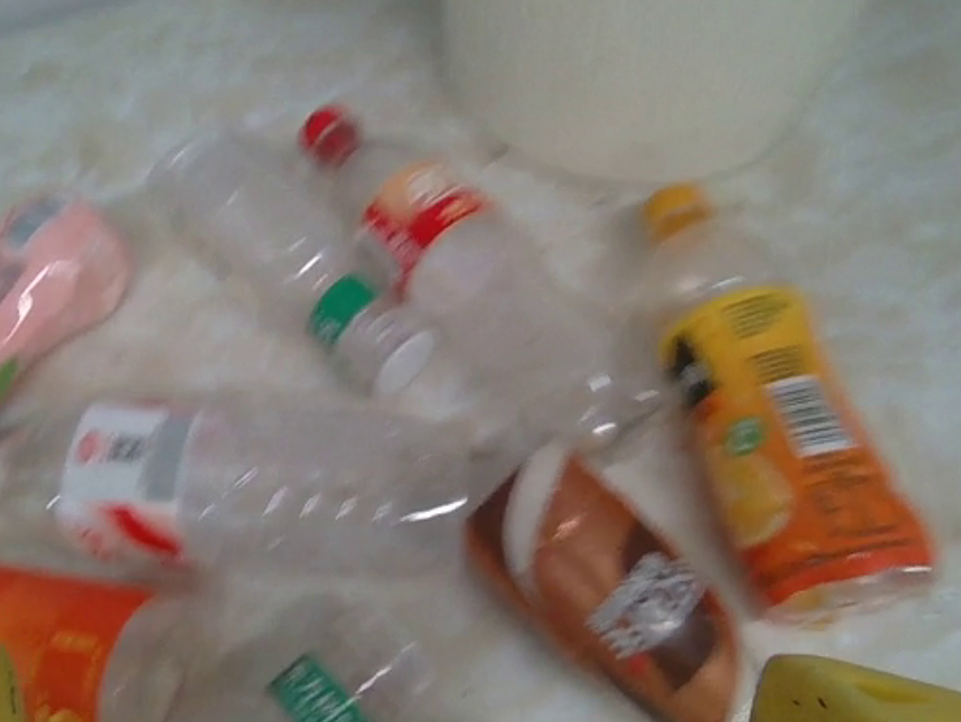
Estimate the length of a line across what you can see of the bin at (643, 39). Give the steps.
Physical span: about 20.5 cm
Edge pixels: (448, 63), (836, 63)
Apparent span = 836 - 448 = 388 px
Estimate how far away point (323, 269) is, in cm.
35.2
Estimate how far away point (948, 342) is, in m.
0.358
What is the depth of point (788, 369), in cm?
28.9
